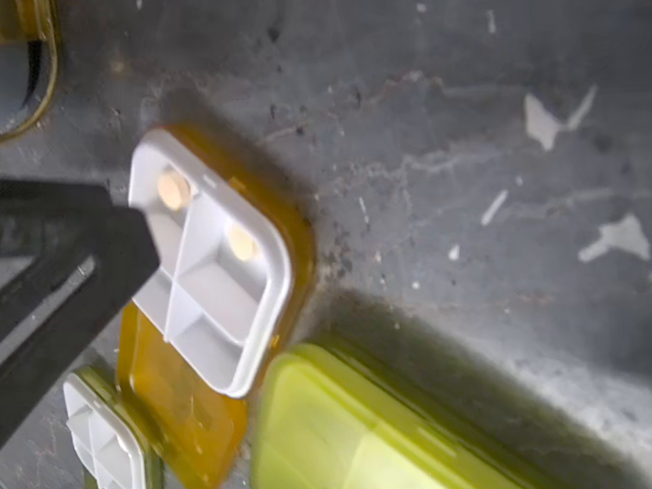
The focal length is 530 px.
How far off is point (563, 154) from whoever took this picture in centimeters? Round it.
11 centimeters
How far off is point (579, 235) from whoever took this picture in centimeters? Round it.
11 centimeters
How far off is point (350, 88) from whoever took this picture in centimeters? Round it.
14 centimeters
